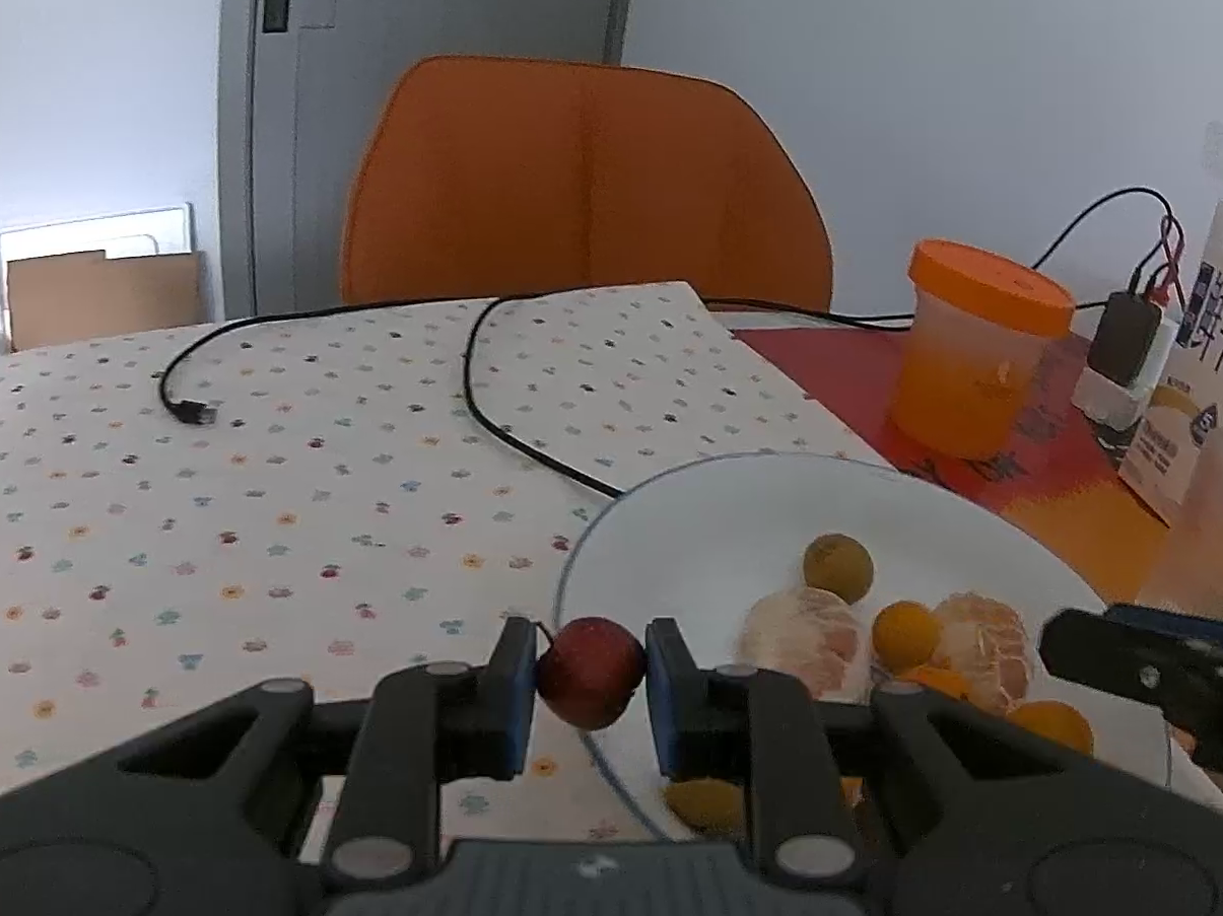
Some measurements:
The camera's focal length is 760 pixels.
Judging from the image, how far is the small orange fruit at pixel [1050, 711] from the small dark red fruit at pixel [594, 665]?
roughly 0.150 m
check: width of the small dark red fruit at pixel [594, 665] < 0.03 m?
yes
